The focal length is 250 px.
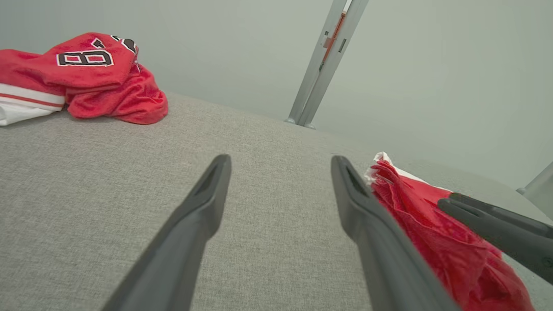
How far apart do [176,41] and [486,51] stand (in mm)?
836

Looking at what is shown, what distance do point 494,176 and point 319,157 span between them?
37.38 inches

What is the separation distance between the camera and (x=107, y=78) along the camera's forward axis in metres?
0.270

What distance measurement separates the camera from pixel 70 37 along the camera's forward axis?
0.600 m

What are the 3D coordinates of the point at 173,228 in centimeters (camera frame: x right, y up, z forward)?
(-2.8, -2.0, 6.8)

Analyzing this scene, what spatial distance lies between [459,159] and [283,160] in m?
0.846

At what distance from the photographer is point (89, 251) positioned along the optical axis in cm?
17.3

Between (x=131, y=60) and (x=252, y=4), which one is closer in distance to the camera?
(x=131, y=60)

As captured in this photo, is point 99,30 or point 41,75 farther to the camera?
point 99,30

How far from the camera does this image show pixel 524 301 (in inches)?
8.29

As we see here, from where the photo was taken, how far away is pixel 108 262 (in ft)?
0.566

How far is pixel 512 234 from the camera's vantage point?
0.520ft

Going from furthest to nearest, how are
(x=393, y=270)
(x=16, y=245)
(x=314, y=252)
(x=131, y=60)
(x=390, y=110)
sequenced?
(x=390, y=110)
(x=131, y=60)
(x=314, y=252)
(x=16, y=245)
(x=393, y=270)

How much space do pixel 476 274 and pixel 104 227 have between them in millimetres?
306

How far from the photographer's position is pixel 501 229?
0.163 meters

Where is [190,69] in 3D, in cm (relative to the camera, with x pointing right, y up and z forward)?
(-23.3, 23.5, 66.4)

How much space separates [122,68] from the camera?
0.283 meters

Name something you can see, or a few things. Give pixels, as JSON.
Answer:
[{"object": "white band", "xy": [383, 157]}]
